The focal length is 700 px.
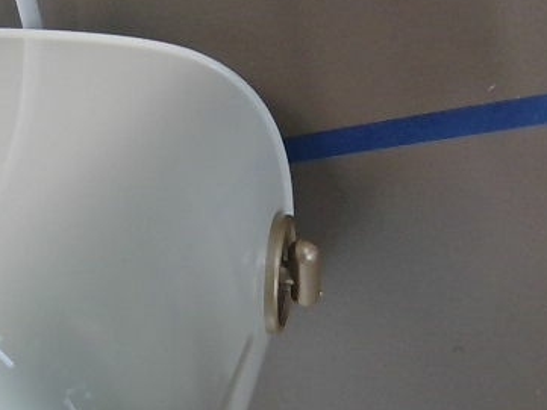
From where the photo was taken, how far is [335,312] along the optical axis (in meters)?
0.284

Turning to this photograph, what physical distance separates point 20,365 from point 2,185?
4.5cm

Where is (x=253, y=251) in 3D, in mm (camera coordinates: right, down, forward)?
(-6, 13, 198)

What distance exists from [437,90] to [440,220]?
48 millimetres

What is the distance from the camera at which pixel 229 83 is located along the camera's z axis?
0.219m

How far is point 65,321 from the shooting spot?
128 mm

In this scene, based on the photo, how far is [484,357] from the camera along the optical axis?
0.921ft

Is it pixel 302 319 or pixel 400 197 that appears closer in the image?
pixel 400 197

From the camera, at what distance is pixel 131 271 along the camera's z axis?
0.482 ft

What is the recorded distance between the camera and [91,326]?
132mm

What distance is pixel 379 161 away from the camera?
253 millimetres

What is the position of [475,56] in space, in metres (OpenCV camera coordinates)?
(0.063, -0.046, 0.232)

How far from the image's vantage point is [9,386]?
11.7cm

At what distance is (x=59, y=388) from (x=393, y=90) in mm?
159

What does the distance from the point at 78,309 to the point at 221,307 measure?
0.166 ft

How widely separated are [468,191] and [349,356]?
3.40 inches

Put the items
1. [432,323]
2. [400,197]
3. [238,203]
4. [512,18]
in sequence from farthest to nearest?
[432,323] > [400,197] > [512,18] > [238,203]

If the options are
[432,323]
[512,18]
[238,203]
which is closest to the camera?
[238,203]

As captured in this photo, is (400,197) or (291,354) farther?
(291,354)

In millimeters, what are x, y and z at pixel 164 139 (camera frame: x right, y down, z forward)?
(-28, -17, 179)

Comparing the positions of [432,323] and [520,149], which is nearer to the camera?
[520,149]

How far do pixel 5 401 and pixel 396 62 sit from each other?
0.168m

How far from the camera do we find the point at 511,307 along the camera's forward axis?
10.58 inches
